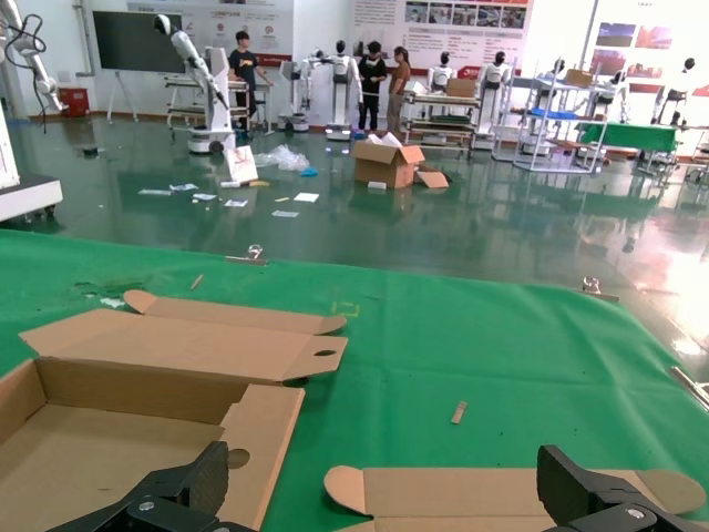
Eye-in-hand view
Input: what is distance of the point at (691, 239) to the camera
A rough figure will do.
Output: 3.4 m.
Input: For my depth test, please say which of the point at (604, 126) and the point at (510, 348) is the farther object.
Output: The point at (604, 126).
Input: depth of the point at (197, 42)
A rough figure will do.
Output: 5.7 m.
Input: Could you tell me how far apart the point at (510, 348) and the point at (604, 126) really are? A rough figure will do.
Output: 5.0 m.
